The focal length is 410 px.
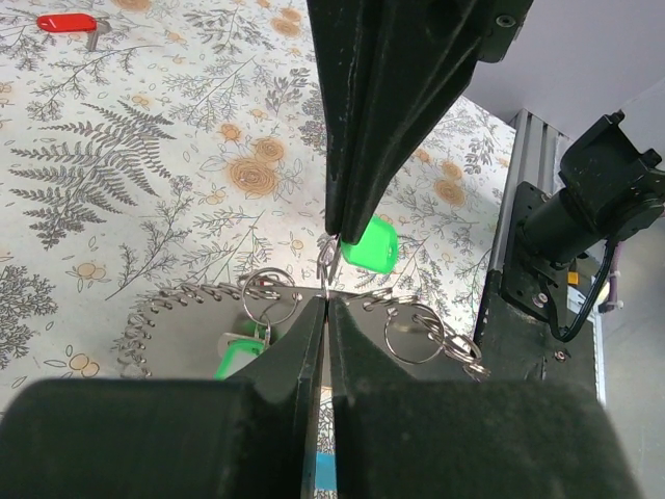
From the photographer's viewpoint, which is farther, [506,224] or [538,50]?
[538,50]

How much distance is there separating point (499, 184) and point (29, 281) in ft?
1.563

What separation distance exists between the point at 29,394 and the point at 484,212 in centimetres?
46.6

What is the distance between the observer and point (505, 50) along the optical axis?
136 mm

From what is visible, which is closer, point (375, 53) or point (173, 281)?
point (375, 53)

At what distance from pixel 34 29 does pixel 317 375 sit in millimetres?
439

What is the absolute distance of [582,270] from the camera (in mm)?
458

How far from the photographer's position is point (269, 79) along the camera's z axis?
44.6 centimetres

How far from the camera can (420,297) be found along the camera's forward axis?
348 mm

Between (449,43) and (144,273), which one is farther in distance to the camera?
(144,273)

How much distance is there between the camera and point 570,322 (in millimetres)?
396

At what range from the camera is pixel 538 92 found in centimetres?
63.1

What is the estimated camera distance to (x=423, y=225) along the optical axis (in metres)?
0.403

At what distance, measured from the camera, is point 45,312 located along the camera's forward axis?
23.5cm

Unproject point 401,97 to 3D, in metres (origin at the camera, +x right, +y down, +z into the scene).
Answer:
(0.018, -0.042, 0.107)

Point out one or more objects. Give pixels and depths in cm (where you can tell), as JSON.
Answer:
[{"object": "green-headed key", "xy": [373, 246], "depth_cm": 16.3}, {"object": "red key", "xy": [68, 23], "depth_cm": 37.4}, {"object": "curved grey fob", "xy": [188, 333]}]

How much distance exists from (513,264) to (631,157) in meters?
0.136

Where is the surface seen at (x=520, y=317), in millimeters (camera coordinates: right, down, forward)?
(173, 59, 376)
